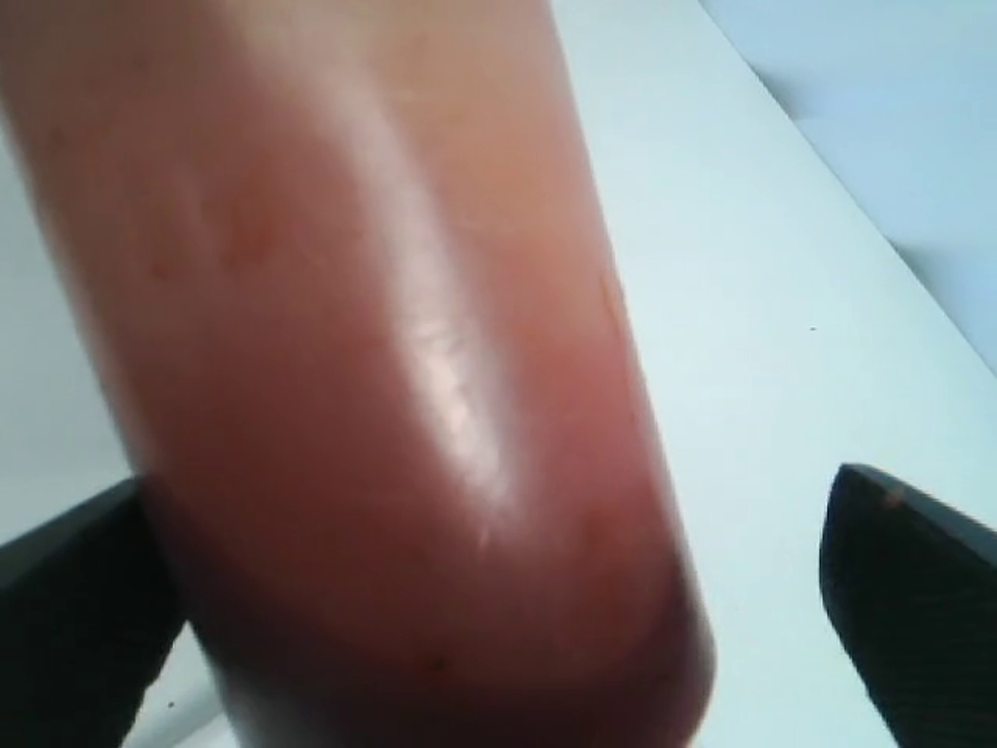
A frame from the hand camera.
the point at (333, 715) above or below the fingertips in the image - Below.
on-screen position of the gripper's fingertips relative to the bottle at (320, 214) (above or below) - Below.
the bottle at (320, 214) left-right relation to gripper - Left.
